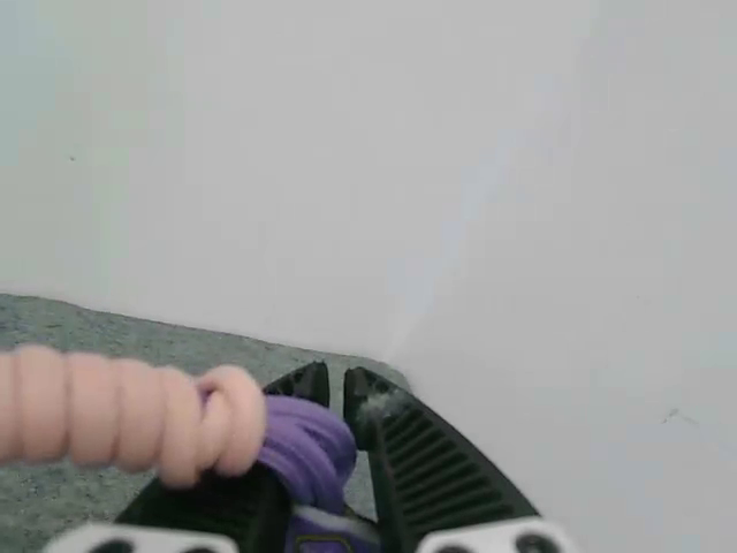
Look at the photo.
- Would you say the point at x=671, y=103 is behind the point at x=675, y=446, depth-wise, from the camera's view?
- Yes
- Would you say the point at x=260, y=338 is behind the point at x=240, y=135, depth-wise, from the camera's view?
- Yes
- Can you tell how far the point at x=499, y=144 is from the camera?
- Close to 647 millimetres.
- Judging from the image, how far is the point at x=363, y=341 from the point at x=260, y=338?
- Roughly 151 millimetres in a straight line.
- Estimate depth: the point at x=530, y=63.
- Approximately 614 millimetres.
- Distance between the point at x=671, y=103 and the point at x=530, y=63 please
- Looks like 165 millimetres.
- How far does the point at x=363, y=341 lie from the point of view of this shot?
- About 695 millimetres.
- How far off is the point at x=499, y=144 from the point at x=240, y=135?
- I'd say 326 millimetres.
